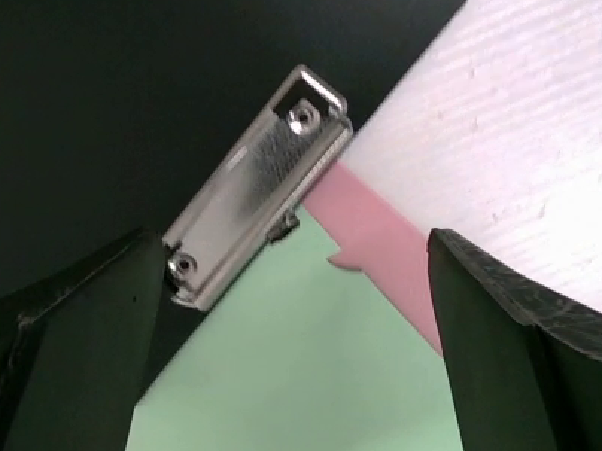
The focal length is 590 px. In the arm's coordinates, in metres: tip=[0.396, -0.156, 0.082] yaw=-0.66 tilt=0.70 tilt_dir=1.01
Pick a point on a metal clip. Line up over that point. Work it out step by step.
Metal clip: at (243, 209)
Where the gripper would land: (312, 193)
Gap right in the image ~ -0.024 m
Gap up in the image ~ -0.006 m
Image right, in the arm's axes = (cos(yaw), sin(yaw)) = (cos(-0.66), sin(-0.66)) = (0.790, -0.613)
Image up, in the arm's axes = (-sin(yaw), cos(yaw)) = (0.613, 0.790)
Move = gap right * image right + gap up * image up = -0.024 * (0.790, -0.613) + (-0.006) * (0.613, 0.790) = (-0.023, 0.010) m
Target = tip + move = (0.396, -0.156) + (-0.023, 0.010) = (0.373, -0.146) m
Length of the move = sqrt((-0.023)**2 + 0.010**2) = 0.025 m
Lined up before moving (within 0.02 m)? 0.025 >= 0.02, so no
